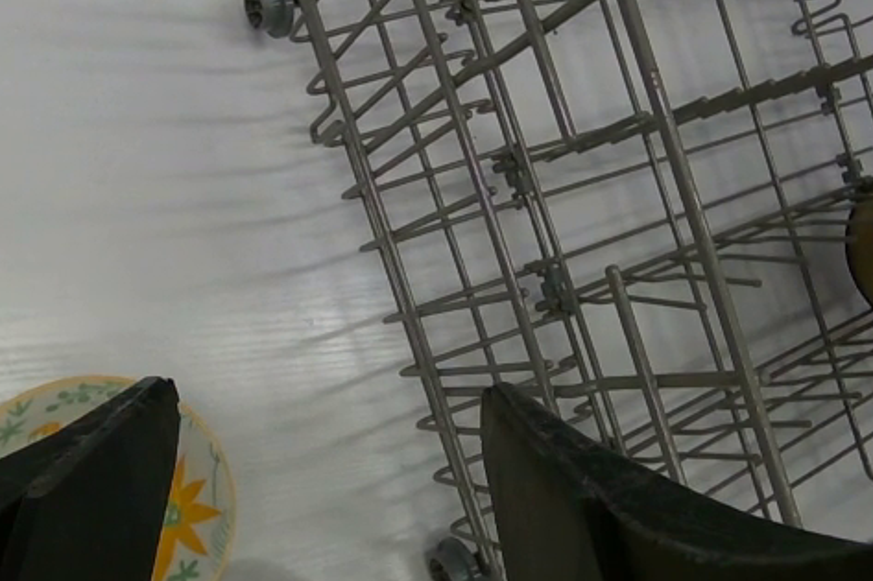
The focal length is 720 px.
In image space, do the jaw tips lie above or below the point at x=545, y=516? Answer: above
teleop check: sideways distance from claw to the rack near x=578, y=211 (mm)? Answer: 149 mm right
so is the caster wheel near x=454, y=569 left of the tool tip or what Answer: no
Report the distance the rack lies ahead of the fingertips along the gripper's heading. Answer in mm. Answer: 264 mm
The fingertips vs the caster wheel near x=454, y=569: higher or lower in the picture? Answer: higher
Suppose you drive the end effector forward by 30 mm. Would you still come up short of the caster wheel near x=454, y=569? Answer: yes
